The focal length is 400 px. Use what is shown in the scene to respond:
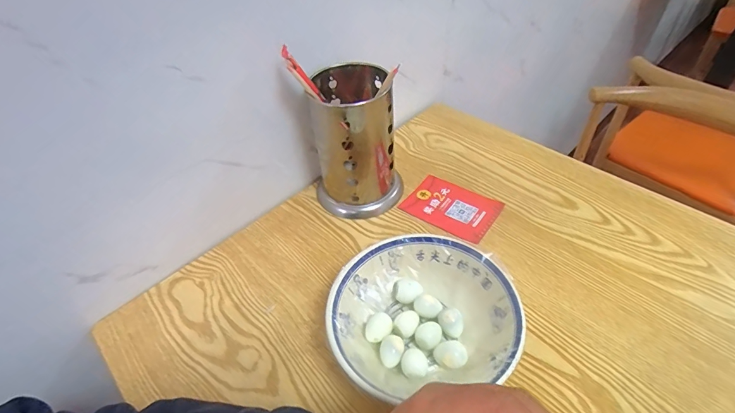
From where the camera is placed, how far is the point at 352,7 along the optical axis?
1.806 ft

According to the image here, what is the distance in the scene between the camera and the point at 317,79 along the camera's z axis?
48.1 centimetres

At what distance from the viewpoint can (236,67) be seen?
0.493 metres

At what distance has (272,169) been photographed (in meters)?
0.504

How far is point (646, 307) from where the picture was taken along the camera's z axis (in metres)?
0.407

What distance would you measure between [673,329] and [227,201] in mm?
495

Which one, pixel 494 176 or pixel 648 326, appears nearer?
pixel 648 326

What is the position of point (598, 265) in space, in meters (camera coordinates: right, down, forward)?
(0.260, 0.067, 0.447)

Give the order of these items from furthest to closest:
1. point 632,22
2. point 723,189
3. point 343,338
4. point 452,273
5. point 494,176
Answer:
point 632,22, point 723,189, point 494,176, point 452,273, point 343,338

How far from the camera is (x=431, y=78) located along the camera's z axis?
0.681m

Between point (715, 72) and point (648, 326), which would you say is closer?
point (648, 326)

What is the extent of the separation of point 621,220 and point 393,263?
29.3cm

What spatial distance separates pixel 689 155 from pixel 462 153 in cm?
83.1

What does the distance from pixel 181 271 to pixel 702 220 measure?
626 millimetres

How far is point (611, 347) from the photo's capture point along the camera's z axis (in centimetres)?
38.0

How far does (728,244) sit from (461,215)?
0.295m

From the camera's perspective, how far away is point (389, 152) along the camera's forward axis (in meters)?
0.491

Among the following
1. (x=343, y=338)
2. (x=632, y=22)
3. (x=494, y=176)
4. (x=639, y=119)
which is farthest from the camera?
(x=632, y=22)

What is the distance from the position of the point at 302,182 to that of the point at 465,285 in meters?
0.270

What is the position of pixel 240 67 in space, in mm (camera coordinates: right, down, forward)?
(-160, -175, 498)

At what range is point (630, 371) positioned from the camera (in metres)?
0.363

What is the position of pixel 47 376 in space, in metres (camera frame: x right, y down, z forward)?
(-0.332, 0.177, 0.412)

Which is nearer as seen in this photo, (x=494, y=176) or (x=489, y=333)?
(x=489, y=333)
